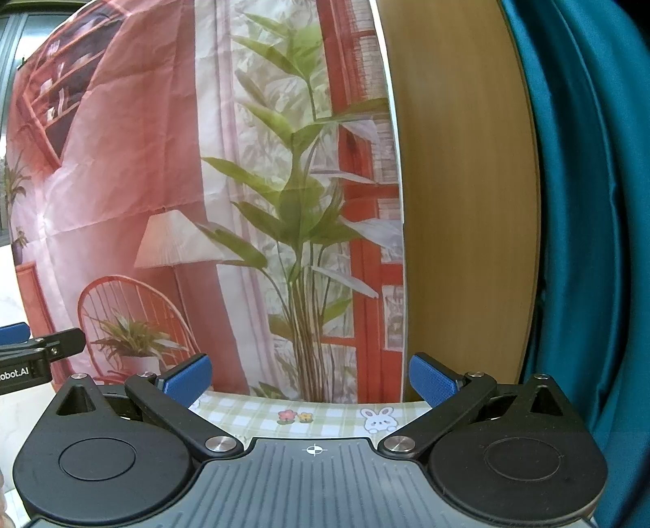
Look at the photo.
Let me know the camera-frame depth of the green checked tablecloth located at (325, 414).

About 631 millimetres

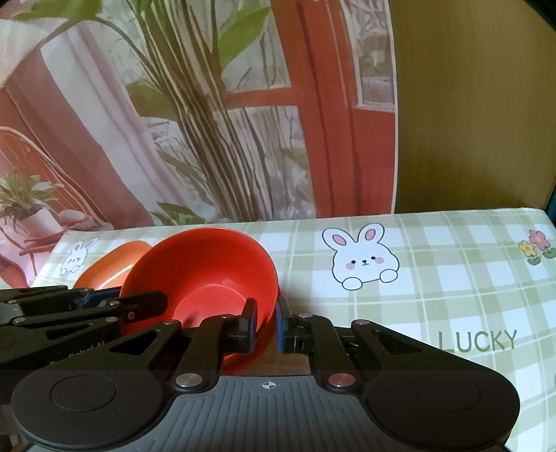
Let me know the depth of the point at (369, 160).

About 275 millimetres

